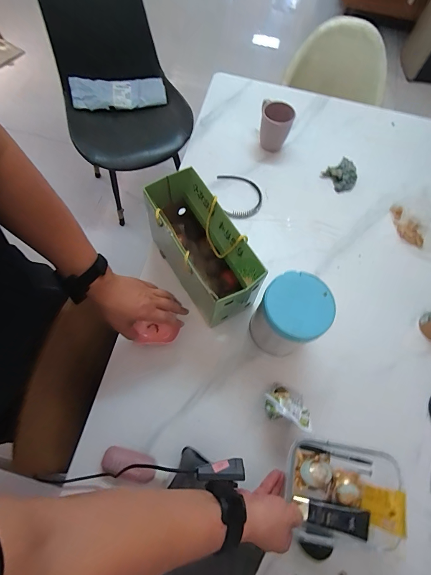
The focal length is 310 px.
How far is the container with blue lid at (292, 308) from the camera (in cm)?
63.0
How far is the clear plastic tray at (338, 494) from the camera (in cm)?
52.5
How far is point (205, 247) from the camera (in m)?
0.625
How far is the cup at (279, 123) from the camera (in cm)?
88.7
